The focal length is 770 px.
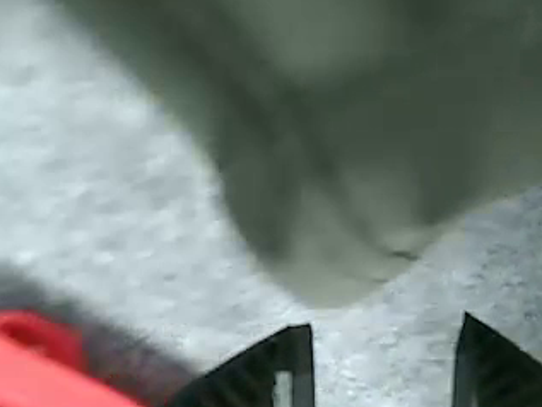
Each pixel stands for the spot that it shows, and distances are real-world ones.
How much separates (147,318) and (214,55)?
0.210 ft

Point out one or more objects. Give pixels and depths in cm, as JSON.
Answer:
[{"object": "olive-green shirt", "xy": [373, 24], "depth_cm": 13.8}]

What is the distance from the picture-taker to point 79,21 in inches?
5.24

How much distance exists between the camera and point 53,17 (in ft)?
0.434

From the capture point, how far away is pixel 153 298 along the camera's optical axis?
0.169 meters

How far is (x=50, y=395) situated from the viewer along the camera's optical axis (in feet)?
0.540

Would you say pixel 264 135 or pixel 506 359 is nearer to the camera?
pixel 506 359

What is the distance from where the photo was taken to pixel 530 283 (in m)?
0.178

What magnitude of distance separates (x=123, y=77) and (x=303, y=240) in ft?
0.166

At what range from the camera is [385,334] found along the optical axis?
0.183 metres

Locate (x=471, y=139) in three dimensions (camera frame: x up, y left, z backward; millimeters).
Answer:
(13, -41, -154)

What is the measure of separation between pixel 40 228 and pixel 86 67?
36mm

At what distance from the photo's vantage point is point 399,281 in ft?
0.571

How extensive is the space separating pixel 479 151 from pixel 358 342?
0.057 metres

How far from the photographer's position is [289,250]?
6.52 inches

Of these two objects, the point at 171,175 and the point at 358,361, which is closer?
the point at 171,175

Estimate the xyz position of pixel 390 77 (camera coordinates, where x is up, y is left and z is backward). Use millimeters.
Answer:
(24, -23, -144)
